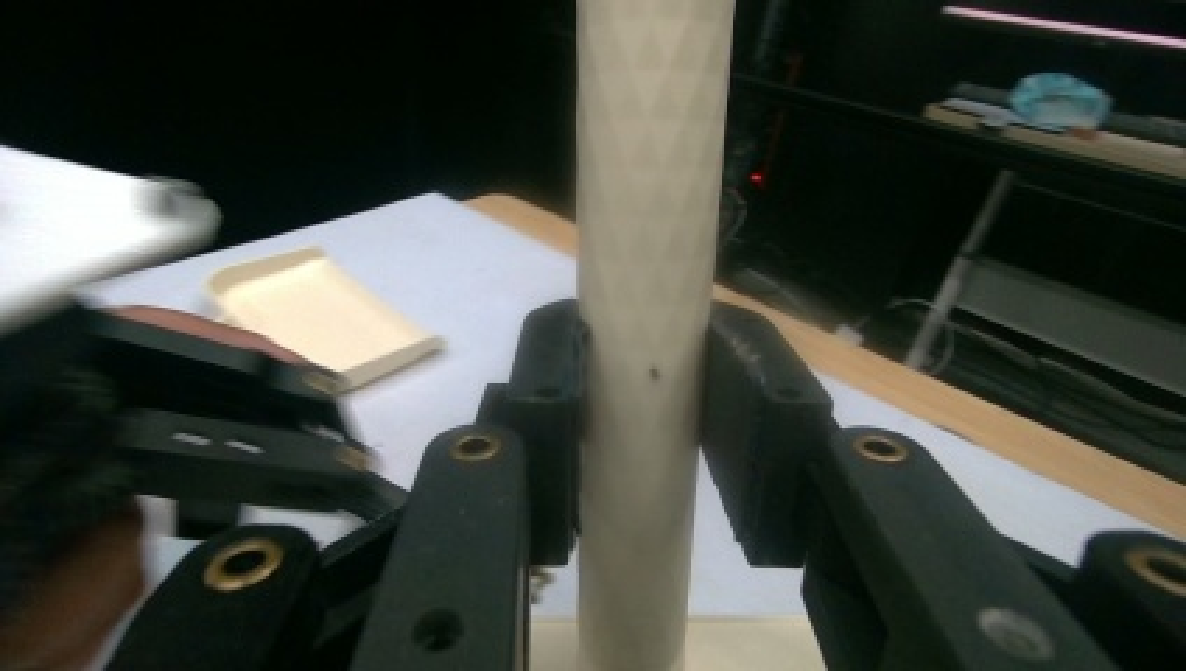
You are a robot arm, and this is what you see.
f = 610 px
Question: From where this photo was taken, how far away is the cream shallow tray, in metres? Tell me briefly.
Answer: Somewhere near 0.461 meters.

